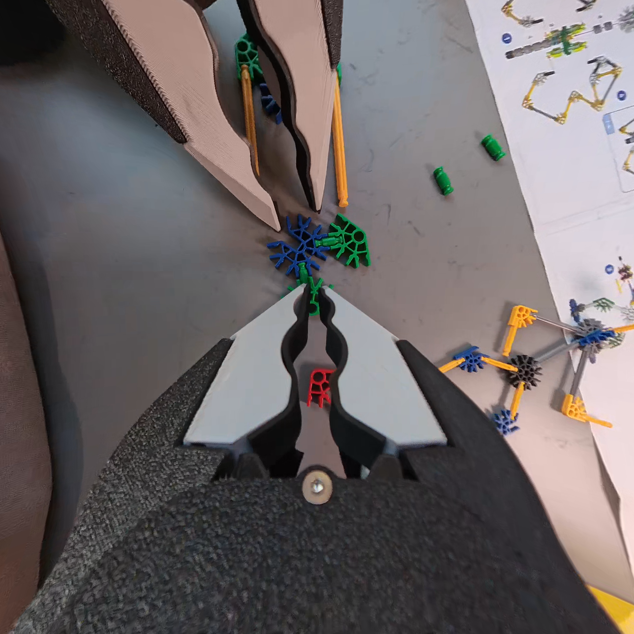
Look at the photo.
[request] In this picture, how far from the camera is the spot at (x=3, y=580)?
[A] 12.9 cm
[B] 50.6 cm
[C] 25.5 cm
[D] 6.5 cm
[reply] A
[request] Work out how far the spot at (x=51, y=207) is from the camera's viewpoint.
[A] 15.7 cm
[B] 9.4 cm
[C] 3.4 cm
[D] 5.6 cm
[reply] A
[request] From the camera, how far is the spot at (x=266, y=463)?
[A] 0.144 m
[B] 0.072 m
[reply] B
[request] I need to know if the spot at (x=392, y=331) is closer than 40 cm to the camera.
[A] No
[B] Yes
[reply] B
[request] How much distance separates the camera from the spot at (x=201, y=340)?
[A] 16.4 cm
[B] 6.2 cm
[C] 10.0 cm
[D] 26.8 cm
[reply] A
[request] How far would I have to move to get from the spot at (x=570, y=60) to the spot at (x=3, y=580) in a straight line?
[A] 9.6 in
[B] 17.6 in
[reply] B
